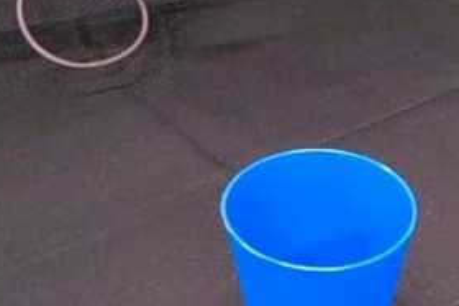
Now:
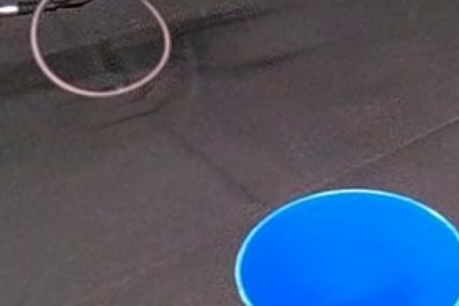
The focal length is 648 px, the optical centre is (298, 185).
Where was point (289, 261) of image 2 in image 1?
[263, 208]
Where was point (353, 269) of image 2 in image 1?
[316, 219]
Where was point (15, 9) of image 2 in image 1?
out of view
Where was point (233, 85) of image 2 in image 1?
[204, 66]
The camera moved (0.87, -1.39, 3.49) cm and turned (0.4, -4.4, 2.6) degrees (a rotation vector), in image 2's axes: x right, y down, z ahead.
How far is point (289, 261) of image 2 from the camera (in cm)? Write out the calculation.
Same point in image 1: (263, 208)
Lens distortion: small
Without the rotation = (263, 208) rotated by (-0.4, 4.4, -2.6) degrees = (314, 213)
Parallax in y = 213 - 261 = -48 px
Pixels from centre = 213 - 185 = 28 px
Depth = (focal length · move down - pixels from centre · move ahead) / parallax = (648 · (-1.39) - 28 · 3.49) / (-48) = (-900.72 - 97.72) / (-48) = -998.44 / (-48) = 20.8 cm
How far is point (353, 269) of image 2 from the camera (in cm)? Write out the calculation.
Same point in image 1: (316, 219)
Lens distortion: small
Without the rotation = (316, 219) rotated by (-0.4, 4.4, -2.6) degrees = (368, 222)
Parallax in y = 222 - 269 = -47 px
Pixels from centre = 222 - 185 = 37 px
Depth = (focal length · move down - pixels from centre · move ahead) / parallax = (648 · (-1.39) - 37 · 3.49) / (-47) = (-900.72 - 129.13) / (-47) = -1029.85 / (-47) = 21.9 cm
